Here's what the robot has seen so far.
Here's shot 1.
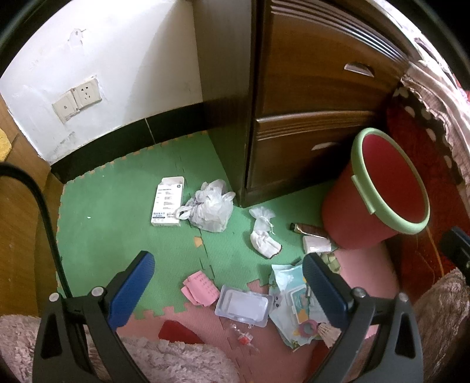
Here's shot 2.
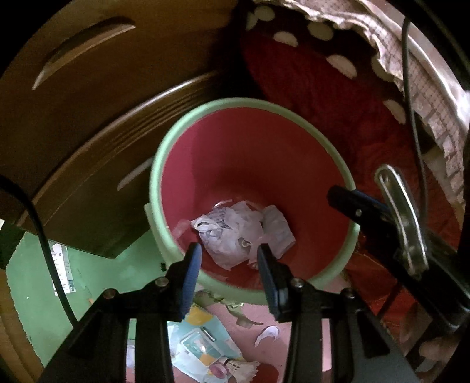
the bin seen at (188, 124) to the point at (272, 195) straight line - 0.209 m
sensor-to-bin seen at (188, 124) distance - 0.216 m
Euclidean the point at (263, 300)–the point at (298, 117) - 0.228 m
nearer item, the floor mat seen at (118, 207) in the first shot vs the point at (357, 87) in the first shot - the point at (357, 87) in the first shot
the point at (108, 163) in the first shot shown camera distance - 0.577 m
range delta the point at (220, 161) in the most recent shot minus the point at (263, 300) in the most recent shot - 0.171 m
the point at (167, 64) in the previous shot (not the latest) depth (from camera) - 0.392 m
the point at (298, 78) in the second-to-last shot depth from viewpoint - 0.189 m
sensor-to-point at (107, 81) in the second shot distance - 0.121 m
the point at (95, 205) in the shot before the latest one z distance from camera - 0.489 m
